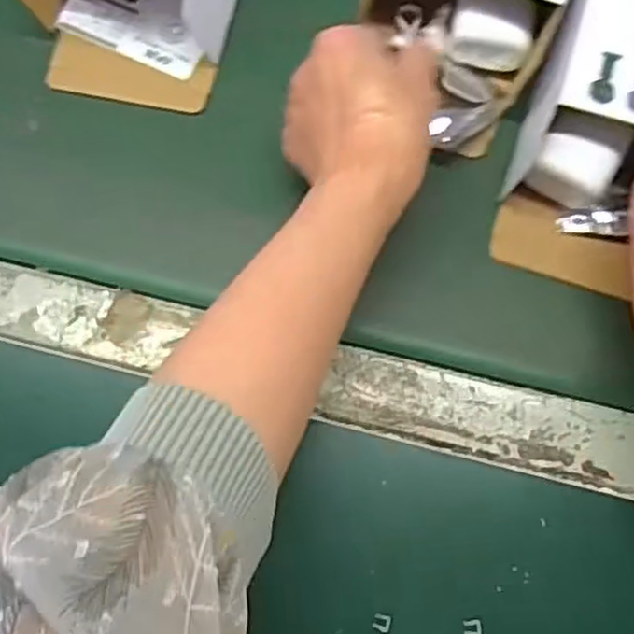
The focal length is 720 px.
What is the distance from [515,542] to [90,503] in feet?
0.702

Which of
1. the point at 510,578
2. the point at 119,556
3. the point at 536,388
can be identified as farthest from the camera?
the point at 536,388

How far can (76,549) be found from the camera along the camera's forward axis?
0.194 meters

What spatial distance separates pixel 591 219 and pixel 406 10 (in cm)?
16.5

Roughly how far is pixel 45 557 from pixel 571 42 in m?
0.351

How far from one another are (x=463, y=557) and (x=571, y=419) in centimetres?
9.0

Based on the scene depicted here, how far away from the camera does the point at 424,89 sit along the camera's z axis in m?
0.366

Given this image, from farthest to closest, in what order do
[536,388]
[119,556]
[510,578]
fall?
[536,388] → [510,578] → [119,556]

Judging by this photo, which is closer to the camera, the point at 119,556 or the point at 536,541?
the point at 119,556

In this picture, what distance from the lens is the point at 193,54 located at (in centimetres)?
43.4

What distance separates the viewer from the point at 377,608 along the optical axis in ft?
1.056

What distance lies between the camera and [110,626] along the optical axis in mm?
179

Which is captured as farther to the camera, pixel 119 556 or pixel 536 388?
pixel 536 388

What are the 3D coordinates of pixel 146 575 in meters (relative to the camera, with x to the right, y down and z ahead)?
(-0.048, 0.073, 0.191)

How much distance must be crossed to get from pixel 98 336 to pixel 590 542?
0.865 ft

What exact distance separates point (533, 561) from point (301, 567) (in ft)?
0.358

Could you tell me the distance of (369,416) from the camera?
0.359 metres

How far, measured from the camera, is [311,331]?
0.905 feet

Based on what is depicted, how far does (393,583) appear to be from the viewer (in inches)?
12.83

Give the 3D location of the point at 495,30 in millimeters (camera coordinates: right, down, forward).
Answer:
(97, -155, 418)

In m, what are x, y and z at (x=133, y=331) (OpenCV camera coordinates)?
(-0.097, 0.010, 0.370)

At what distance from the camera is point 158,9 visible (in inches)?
17.45
